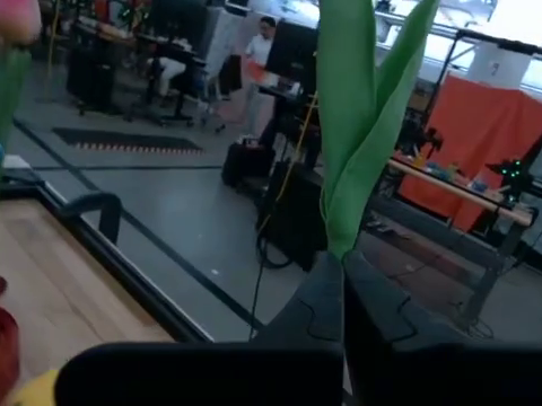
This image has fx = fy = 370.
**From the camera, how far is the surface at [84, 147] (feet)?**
~10.3 feet.

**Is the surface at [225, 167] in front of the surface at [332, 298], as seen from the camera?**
Nope.

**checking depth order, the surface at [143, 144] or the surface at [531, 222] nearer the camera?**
The surface at [531, 222].

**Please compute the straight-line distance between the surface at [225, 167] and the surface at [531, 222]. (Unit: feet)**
~7.9 feet.

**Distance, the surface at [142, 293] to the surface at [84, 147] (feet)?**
~10.0 feet.

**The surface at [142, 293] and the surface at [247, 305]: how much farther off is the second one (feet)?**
~4.7 feet.

